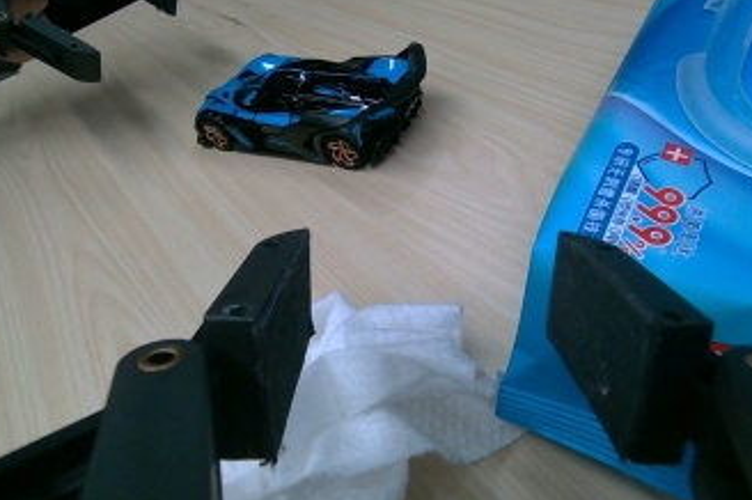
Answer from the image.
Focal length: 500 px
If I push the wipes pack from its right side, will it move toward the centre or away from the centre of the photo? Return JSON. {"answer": "toward the centre"}
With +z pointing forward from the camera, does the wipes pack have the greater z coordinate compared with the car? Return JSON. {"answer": "no"}
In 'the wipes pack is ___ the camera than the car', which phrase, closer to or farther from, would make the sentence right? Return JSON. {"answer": "closer to"}
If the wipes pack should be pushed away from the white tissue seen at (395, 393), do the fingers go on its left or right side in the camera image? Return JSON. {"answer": "left"}
